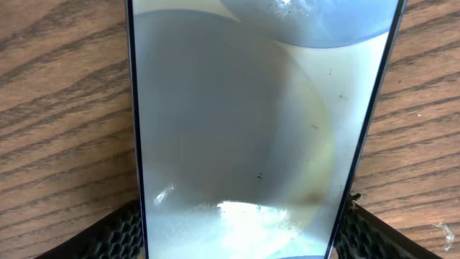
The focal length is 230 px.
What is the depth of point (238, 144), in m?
0.078
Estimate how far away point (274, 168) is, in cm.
8.1
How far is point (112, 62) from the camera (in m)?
0.077
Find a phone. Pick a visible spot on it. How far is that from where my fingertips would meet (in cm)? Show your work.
Where the fingertips would meet: pixel (228, 212), depth ≈ 9.5 cm
Phone: pixel (257, 72), depth ≈ 7.0 cm
Forward = object depth - fingertip depth = 7.0 - 9.5 = -2.5 cm
Right of the fingertips ≈ 0.9 cm
Down from the fingertips ≈ -5.1 cm
Total distance = sqrt(forward^2 + right^2 + down^2) = sqrt((-2.5)^2 + 0.9^2 + (-5.1)^2) = 5.8 cm
